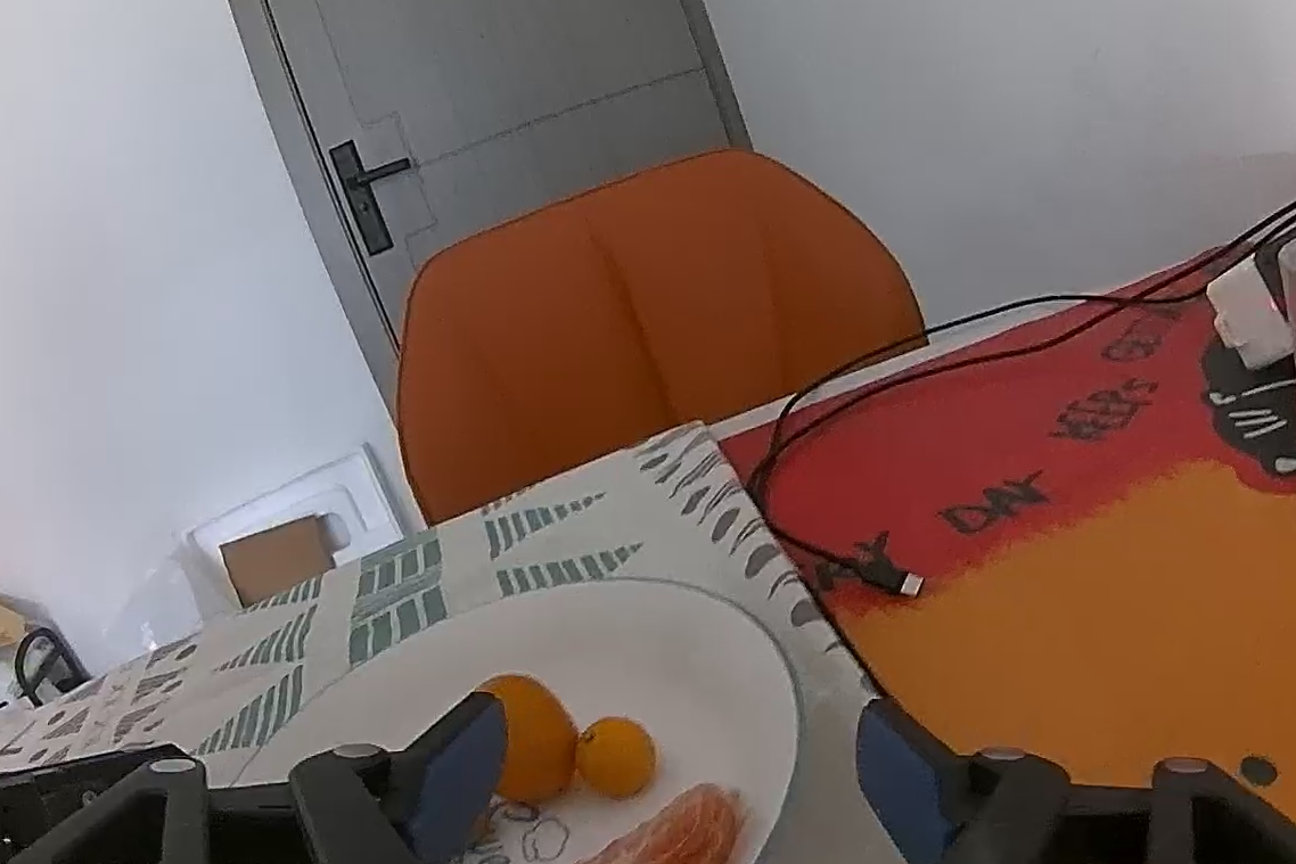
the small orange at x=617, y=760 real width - 1.0 inches
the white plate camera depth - 10.9 inches
